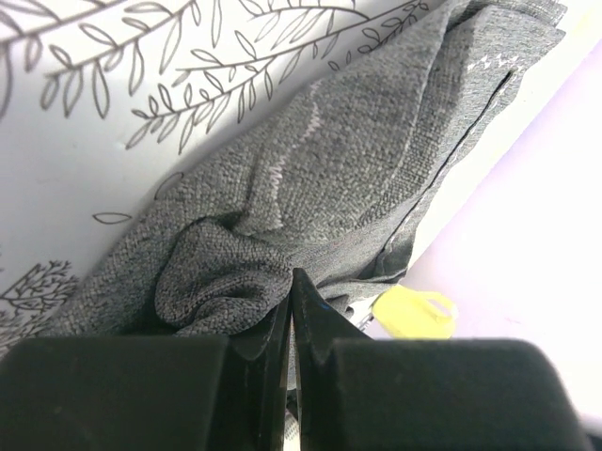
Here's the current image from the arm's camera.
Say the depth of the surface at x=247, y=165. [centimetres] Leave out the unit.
7.4
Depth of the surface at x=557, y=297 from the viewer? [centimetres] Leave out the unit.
58.0
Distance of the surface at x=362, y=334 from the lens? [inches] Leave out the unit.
3.1
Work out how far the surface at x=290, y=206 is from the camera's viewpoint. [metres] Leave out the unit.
0.076
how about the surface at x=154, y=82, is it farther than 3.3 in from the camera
Nope
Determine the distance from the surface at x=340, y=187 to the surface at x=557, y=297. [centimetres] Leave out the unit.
66.1
